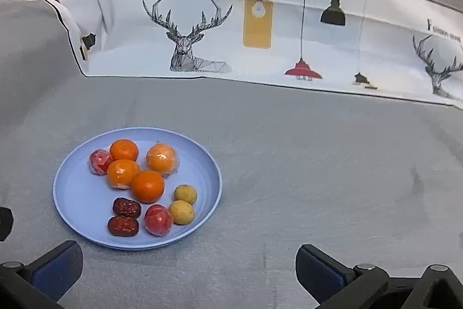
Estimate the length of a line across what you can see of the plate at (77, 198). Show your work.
Physical span ≈ 20.0 cm
Edges: (52, 189), (222, 189)
Apparent span = 222 − 52 = 170 px
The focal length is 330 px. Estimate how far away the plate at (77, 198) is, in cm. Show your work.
Distance = focal length × physical span ÷ apparent span = 330 × 20.0 ÷ 170 = 38.8 cm
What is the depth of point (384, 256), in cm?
32.7
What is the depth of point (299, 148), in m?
0.474
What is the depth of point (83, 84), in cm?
59.1
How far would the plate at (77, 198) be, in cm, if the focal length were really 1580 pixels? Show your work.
Distance = focal length × physical span ÷ apparent span = 1580 × 20.0 ÷ 170 = 185.9 cm
